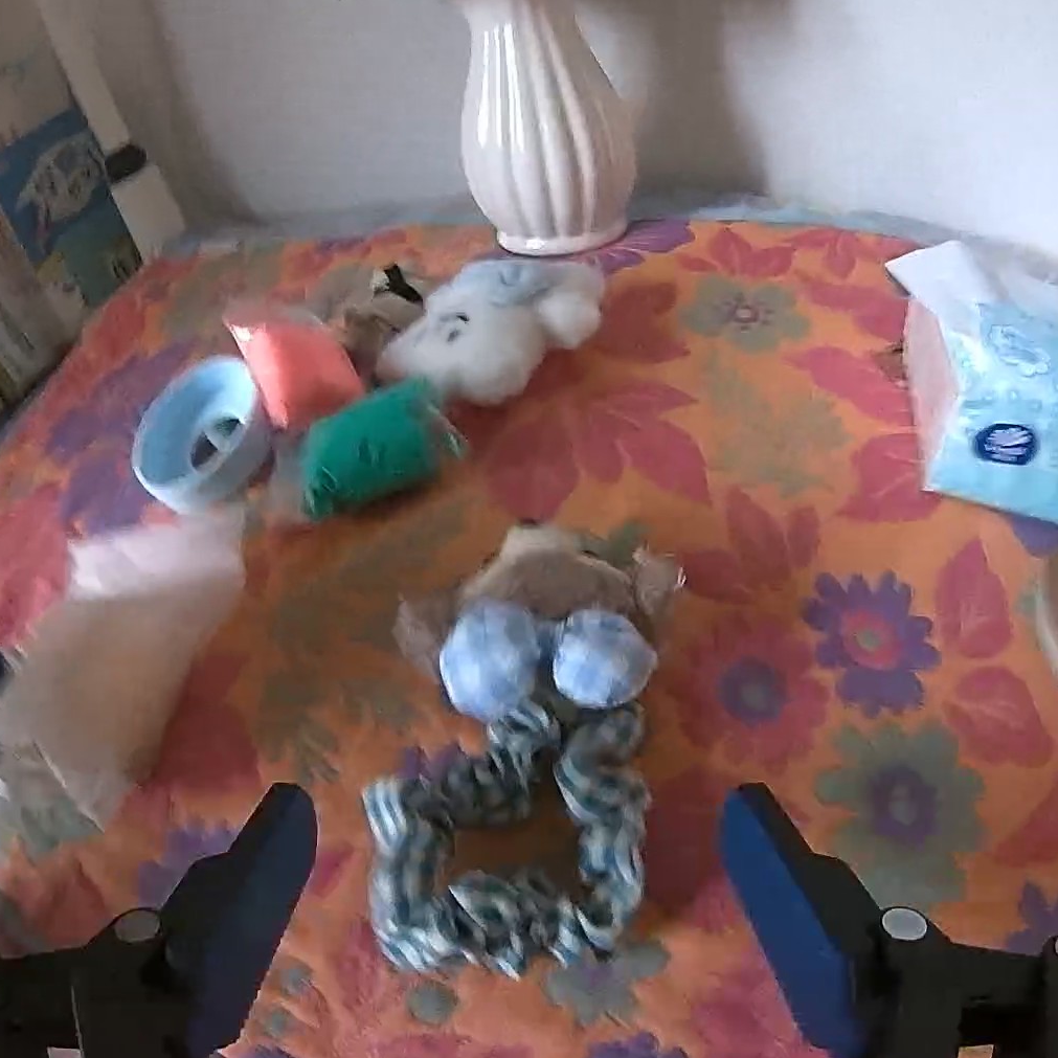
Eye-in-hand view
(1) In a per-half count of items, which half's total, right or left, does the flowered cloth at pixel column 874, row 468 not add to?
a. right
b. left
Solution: b
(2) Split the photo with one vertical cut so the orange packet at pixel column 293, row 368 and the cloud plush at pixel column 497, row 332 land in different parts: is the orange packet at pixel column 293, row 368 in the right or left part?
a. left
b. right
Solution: a
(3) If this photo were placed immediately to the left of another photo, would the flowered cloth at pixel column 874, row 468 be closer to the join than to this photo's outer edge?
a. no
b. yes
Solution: b
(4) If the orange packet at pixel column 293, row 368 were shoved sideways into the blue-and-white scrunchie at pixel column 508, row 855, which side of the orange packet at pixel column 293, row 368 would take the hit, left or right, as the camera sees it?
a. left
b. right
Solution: b
